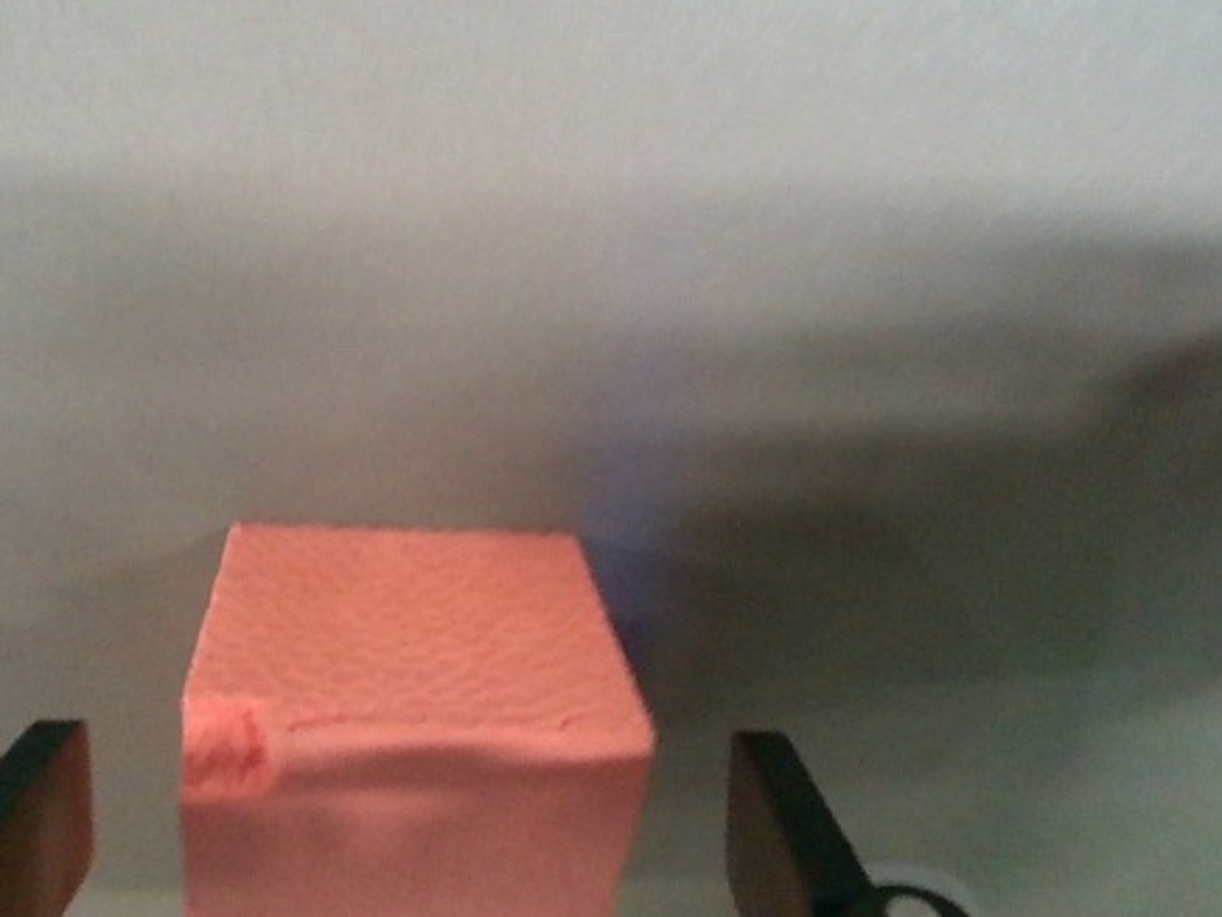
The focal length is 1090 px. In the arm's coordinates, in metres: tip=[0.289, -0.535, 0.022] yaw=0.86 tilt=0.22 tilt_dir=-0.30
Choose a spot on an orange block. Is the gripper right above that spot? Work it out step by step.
Orange block: at (419, 769)
Going straight down, the gripper lands at: (411, 787)
Error right in the picture ≈ 0.001 m
Error up in the picture ≈ 0.023 m
Picture right, in the arm's axes = (cos(yaw), sin(yaw)) = (cos(0.86), sin(0.86)) = (0.652, 0.758)
Picture up, in the arm's axes = (-sin(yaw), cos(yaw)) = (-0.758, 0.652)
Move = error right × picture right + error up × picture up = 0.001 × (0.652, 0.758) + 0.023 × (-0.758, 0.652) = (-0.017, 0.016) m
Target = tip + move = (0.289, -0.535) + (-0.017, 0.016) = (0.272, -0.519) m
Distance to move = √((-0.017)² + 0.016²) = 0.023 m
Lined up (within 0.02 m)? 0.023 ≥ 0.02, so no
